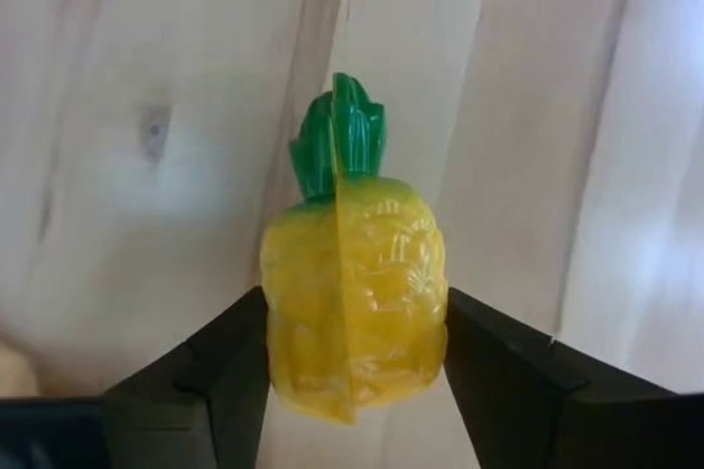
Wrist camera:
Prompt: Determine the length of the toy pineapple at column 351, row 249.
Response: Approximately 7.8 cm

Prompt: Judging by the image, how wide do you think the toy pineapple at column 351, row 249 is?
Response: Approximately 4.0 cm

Prompt: From this vantage point, how far off is the toy pineapple at column 351, row 249?
Response: Approximately 8.9 cm

